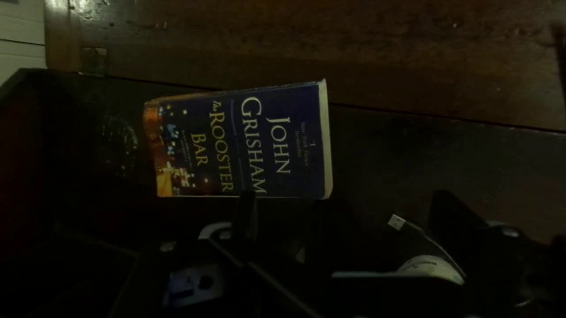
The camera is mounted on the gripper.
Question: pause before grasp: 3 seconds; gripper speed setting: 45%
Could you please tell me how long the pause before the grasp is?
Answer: 3 seconds

Question: the depth at the spot at <479, 98>? Roughly is fine.
Answer: The distance from the camera to the spot at <479, 98> is 10 inches.

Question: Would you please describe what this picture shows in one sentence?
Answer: A dimly lit view shows a John Grisham paperback, The Rooster Bar, lying sideways on a dark surface beside wooden panels, with dark gripper parts and a light-coloured cable plug near the bottom.

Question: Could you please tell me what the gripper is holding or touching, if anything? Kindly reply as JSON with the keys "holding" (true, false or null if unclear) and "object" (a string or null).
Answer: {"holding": null, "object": null}

Question: Is the separation between the paperback book at <243, 143> and the camera under 8 inches?
Answer: No.

Question: Out of the USB plug at <396, 222> and the spot at <506, 136>, which one is the farther away?
Answer: In terms of distance to the camera, between the USB plug at <396, 222> and the spot at <506, 136> the larger belongs to the USB plug at <396, 222>.

